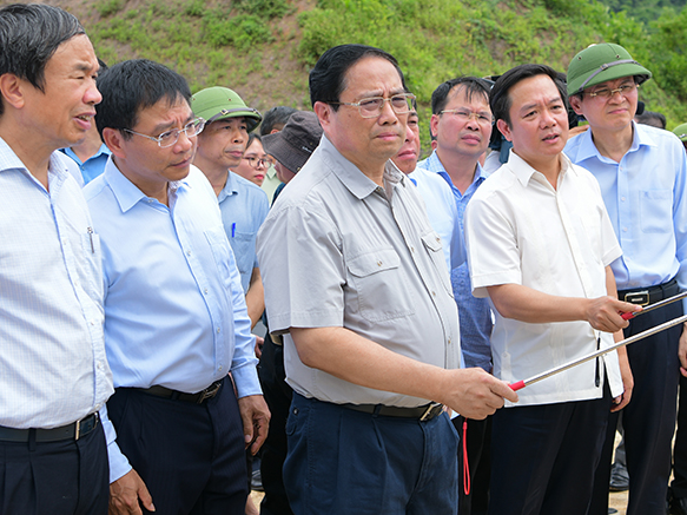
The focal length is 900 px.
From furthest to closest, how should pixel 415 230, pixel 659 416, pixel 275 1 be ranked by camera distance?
pixel 275 1 > pixel 659 416 > pixel 415 230

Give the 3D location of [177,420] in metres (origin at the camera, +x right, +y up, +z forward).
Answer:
(-0.50, -0.50, 2.80)

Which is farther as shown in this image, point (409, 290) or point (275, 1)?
point (275, 1)

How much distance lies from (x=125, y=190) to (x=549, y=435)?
1.67 metres

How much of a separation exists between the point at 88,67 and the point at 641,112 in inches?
177

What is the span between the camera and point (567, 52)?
21120 millimetres

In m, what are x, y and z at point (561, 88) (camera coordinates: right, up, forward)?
(0.88, 0.68, 3.60)

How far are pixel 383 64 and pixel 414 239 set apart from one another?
1.68 feet

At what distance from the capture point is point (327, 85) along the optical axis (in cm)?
261

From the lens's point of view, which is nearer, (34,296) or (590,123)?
(34,296)

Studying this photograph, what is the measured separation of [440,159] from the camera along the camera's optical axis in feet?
14.4

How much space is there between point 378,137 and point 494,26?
62.6 ft

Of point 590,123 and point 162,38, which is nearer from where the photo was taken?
point 590,123

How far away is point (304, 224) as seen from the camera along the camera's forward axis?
7.93 feet

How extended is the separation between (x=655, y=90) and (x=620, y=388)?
19.3 meters

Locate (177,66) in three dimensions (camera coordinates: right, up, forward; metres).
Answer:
(-3.85, 4.46, 21.70)

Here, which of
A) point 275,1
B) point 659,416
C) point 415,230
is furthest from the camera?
point 275,1

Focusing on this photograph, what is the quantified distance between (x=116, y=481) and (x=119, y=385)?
29cm

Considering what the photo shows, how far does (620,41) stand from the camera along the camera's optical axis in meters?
21.2

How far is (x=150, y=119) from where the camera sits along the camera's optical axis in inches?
112

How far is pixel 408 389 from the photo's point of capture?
2.31 metres

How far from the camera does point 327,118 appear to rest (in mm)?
2655

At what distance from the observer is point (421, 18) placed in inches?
801
